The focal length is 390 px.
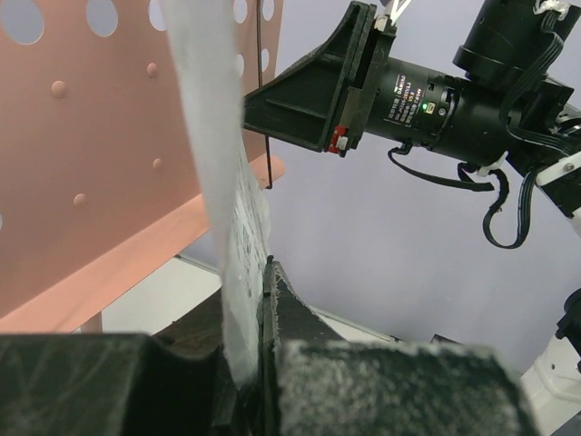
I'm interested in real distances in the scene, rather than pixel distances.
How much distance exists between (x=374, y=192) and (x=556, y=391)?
16.57 inches

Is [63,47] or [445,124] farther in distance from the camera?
[445,124]

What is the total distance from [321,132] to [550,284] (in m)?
0.691

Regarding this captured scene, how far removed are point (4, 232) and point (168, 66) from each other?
0.457 feet

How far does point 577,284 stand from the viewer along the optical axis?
0.739m

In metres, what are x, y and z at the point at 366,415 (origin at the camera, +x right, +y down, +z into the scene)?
(0.006, 0.015, 0.029)

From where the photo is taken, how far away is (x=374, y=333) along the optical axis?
2.909 feet

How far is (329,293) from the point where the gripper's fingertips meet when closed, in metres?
0.784

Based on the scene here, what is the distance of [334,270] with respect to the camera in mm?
876

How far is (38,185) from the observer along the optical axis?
19.8 centimetres

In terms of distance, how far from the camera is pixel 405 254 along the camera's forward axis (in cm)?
81.0

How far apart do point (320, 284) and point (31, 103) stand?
2.559 ft

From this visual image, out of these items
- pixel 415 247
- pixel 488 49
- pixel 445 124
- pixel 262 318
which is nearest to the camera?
pixel 262 318

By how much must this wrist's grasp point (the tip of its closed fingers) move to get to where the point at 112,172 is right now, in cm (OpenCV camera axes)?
(-10.1, -4.7, 9.1)

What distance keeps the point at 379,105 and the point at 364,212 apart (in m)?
0.524

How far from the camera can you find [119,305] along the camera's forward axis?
0.759 metres

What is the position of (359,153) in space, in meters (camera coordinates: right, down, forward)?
(0.129, -0.119, 0.737)

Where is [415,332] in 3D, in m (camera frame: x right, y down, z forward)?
(0.283, 0.260, 0.896)

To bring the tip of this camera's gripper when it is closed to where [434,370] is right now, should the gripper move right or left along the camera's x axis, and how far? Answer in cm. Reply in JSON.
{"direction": "right", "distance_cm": 2.2}

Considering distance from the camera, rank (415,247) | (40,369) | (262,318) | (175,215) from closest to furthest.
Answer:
1. (40,369)
2. (262,318)
3. (175,215)
4. (415,247)

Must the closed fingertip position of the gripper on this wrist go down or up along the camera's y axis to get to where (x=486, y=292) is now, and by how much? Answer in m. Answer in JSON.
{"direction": "down", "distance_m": 0.130}

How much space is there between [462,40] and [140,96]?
54.1 cm

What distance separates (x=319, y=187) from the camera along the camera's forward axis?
2.599 ft

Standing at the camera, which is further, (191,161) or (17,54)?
(191,161)

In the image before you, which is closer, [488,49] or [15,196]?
[15,196]

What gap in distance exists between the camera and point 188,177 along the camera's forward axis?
31.6 centimetres

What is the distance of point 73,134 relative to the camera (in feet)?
0.678
